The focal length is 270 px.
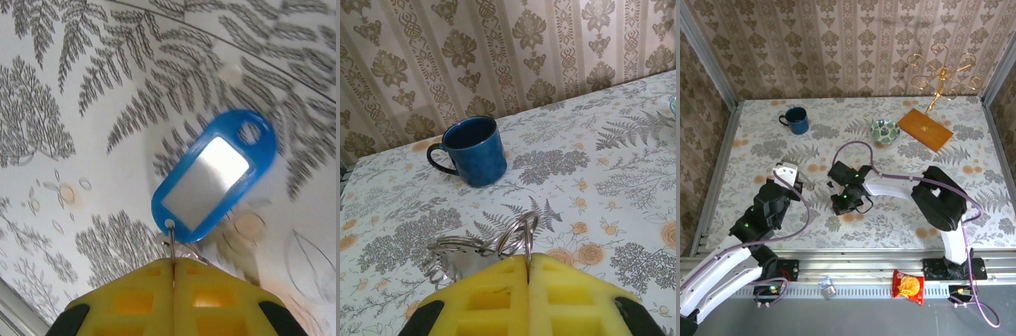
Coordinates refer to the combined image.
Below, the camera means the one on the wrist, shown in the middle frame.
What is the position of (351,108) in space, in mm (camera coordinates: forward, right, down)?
(582, -324, -123)

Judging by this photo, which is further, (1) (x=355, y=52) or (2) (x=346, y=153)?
(2) (x=346, y=153)

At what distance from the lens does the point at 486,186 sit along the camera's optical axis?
456mm

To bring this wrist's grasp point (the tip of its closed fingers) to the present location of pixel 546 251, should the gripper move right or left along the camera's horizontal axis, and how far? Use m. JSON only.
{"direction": "right", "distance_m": 0.040}

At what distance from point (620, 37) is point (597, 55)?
5.8cm

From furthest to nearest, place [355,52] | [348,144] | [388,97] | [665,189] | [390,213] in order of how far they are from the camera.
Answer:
[348,144] > [388,97] > [355,52] > [390,213] > [665,189]

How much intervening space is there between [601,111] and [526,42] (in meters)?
0.20

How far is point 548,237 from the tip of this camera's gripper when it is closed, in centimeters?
26.6

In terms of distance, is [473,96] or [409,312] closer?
[409,312]

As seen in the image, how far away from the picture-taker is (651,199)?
35.2 centimetres

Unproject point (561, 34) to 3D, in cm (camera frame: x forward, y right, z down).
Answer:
(54.2, 10.8, -26.9)

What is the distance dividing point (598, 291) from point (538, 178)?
0.38 m

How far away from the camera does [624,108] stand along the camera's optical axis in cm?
52.9

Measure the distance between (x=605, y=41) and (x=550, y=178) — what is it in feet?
1.12

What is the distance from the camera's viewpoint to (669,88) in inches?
21.45

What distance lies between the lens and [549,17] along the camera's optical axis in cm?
52.0

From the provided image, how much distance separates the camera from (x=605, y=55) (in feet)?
1.90

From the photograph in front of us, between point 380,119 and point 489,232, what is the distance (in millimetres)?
387

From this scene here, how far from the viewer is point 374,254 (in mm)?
403

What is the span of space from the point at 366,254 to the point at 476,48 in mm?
411

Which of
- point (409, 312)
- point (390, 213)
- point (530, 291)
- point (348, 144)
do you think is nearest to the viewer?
point (530, 291)

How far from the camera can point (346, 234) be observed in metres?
0.45

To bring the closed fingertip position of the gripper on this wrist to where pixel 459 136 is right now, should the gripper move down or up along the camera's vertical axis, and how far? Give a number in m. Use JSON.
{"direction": "up", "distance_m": 0.088}

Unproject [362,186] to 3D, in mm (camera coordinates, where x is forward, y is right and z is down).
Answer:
(545, -283, 36)

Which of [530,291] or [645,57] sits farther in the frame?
[645,57]

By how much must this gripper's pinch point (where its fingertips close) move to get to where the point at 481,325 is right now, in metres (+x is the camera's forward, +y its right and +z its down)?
(-0.033, -0.013, 0.000)

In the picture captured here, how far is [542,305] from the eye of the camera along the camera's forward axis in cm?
6.2
